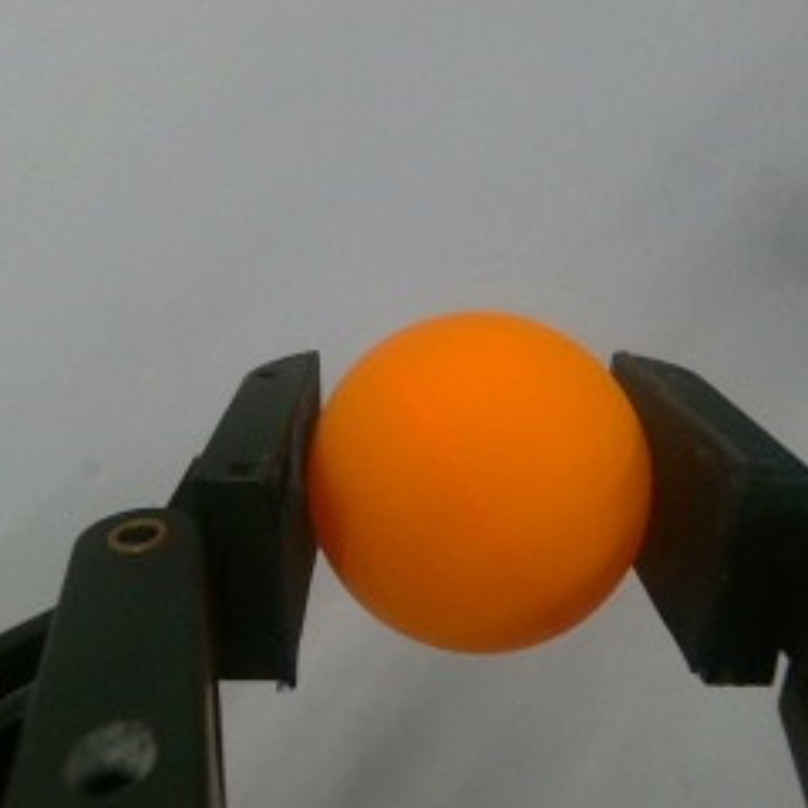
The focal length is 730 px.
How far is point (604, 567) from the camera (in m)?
0.082
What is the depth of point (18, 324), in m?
0.190
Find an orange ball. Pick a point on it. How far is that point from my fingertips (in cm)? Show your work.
Where the fingertips would meet: at (455, 417), depth ≈ 11.2 cm
Orange ball: at (476, 473), depth ≈ 7.8 cm
Forward = object depth − fingertip depth = 7.8 − 11.2 = -3.4 cm
Right of the fingertips ≈ -0.1 cm
Down from the fingertips ≈ 0.5 cm
Total distance = √(forward² + right² + down²) = √((-3.4)² + (-0.1)² + 0.5²) = 3.4 cm
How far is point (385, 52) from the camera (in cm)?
26.9
